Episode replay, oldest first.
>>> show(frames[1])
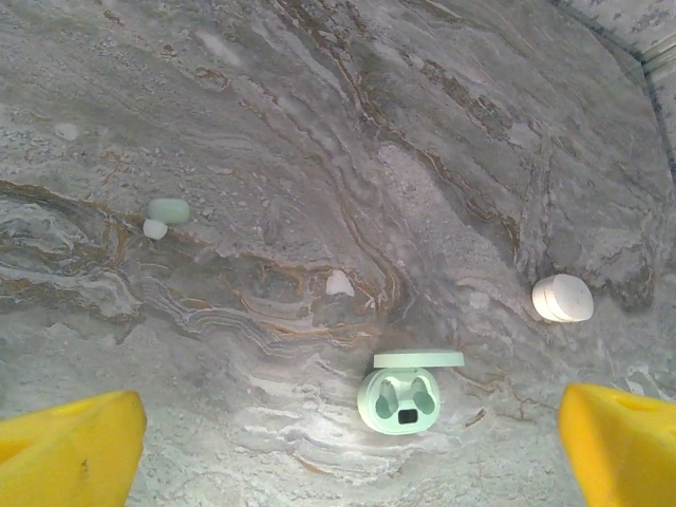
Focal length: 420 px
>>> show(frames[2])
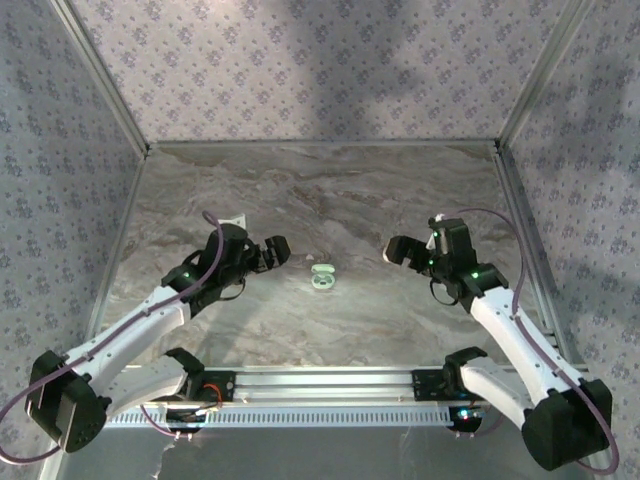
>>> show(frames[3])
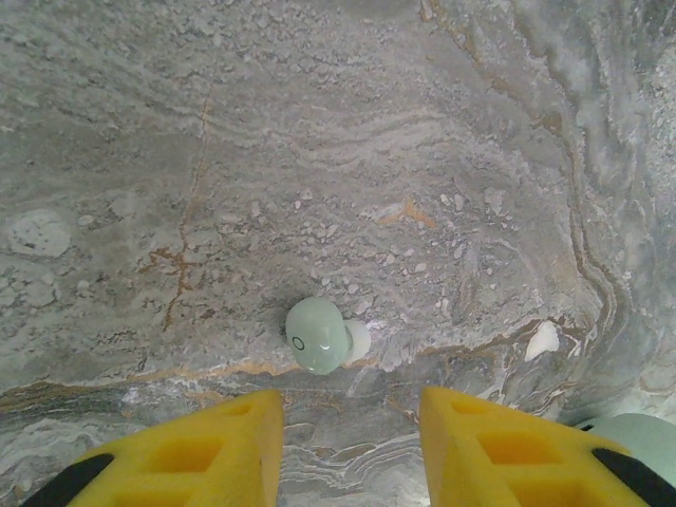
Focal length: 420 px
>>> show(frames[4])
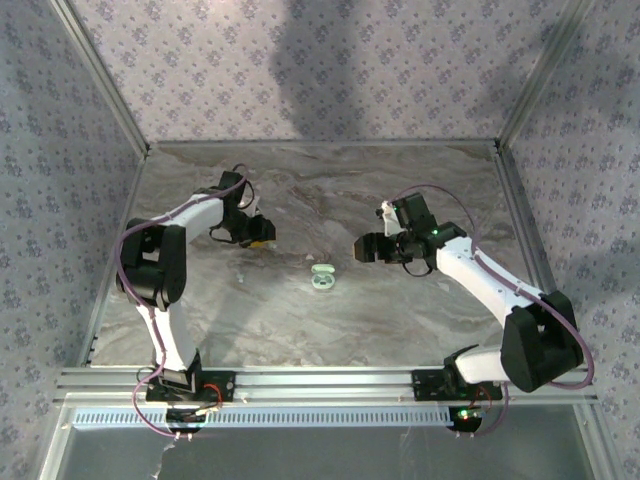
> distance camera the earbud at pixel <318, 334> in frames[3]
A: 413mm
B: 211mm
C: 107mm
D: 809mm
C
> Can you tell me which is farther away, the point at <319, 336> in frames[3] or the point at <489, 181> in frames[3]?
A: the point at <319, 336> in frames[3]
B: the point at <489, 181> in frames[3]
B
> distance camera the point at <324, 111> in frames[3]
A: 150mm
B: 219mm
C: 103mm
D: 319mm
C
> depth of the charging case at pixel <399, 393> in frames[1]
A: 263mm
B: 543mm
A
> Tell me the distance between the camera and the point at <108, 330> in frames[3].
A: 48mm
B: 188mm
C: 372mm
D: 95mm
D
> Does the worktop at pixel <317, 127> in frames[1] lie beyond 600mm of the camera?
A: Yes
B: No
B
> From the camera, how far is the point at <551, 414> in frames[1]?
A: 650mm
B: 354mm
B
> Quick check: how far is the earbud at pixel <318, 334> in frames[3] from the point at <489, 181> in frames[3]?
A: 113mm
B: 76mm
B
